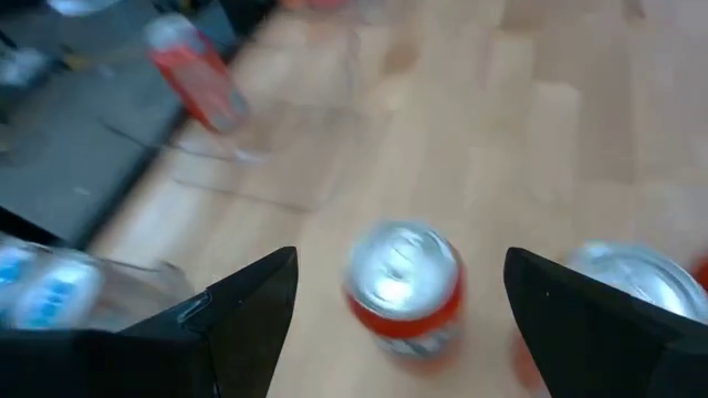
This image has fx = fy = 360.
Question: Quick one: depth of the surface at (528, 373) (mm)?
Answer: Maybe 252 mm.

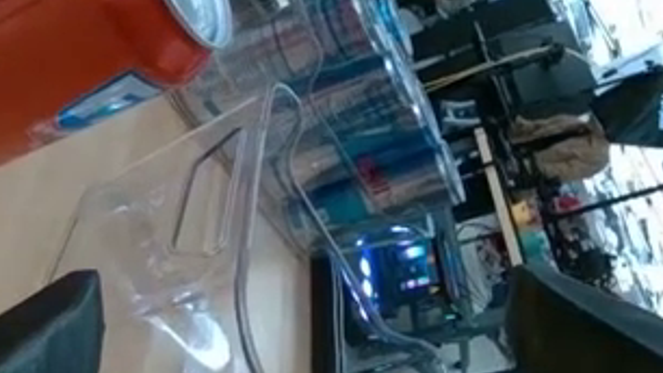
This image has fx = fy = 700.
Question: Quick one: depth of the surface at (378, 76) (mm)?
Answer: Maybe 476 mm.

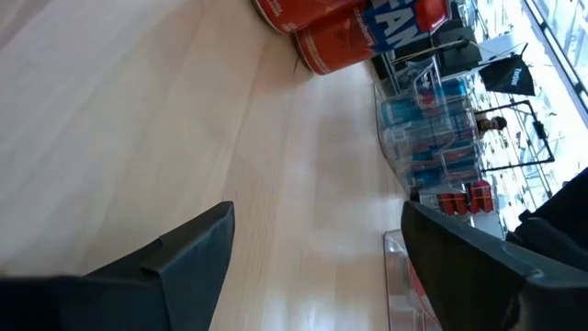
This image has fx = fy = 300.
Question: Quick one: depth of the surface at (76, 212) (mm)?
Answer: Maybe 90 mm.

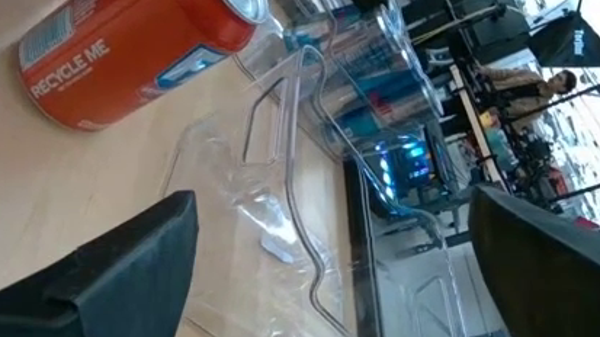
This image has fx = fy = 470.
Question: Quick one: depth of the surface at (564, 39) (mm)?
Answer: Maybe 2995 mm.

